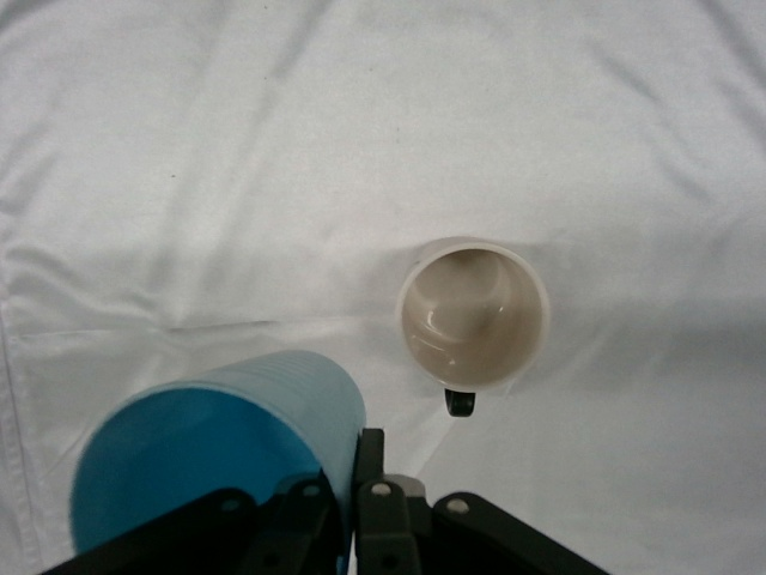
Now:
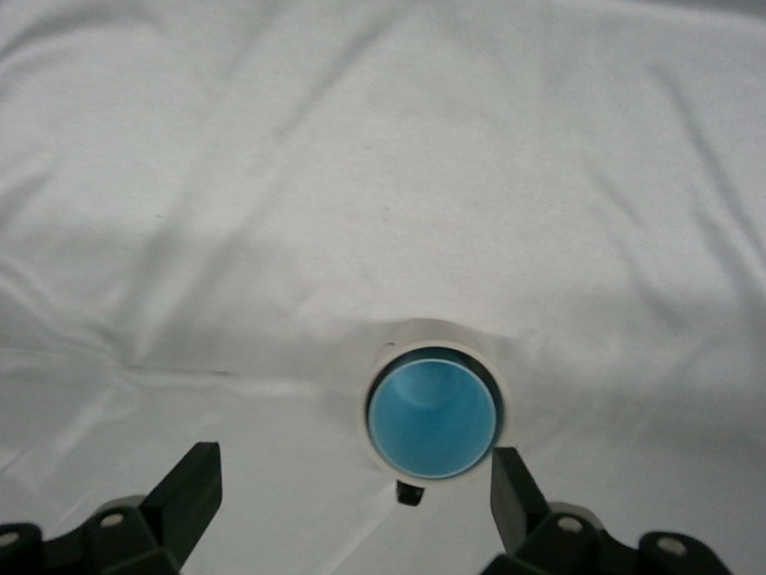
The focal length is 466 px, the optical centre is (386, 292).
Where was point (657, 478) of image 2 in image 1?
[705, 358]
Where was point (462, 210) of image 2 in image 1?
[474, 118]
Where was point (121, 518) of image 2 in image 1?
on the gripper
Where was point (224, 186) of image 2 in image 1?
[233, 134]
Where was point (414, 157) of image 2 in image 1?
[418, 72]
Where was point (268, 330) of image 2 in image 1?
[300, 272]
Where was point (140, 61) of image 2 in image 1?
[127, 20]
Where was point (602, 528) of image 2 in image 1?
on the gripper
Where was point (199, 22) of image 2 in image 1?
out of view
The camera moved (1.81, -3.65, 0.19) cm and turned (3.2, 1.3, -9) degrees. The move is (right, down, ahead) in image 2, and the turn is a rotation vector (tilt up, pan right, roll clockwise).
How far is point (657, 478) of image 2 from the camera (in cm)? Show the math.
Same point in image 1: (705, 358)
Lens distortion: small
Without the rotation = (705, 358) rotated by (-3.2, -1.3, 9) degrees = (677, 432)
Disparity in y = 432 − 478 = -46 px
Pixels from centre = 432 − 292 = 140 px
Depth = (focal length × move down − pixels from centre × move ahead) ÷ disparity = (466 × (-3.65) − 140 × 0.19) ÷ (-46) = (-1700.9 − 26.6) ÷ (-46) = -1727.5 ÷ (-46) = 37.6 cm
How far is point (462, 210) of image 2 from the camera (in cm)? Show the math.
Same point in image 1: (474, 118)
Lens distortion: small
Without the rotation = (474, 118) rotated by (-3.2, -1.3, 9) degrees = (485, 162)
Disparity in y = 162 − 210 = -48 px
Pixels from centre = 162 − 292 = -130 px
Depth = (focal length × move down − pixels from centre × move ahead) ÷ disparity = (466 × (-3.65) − (-130) × 0.19) ÷ (-48) = (-1700.9 − (-24.7)) ÷ (-48) = -1676.2 ÷ (-48) = 34.9 cm
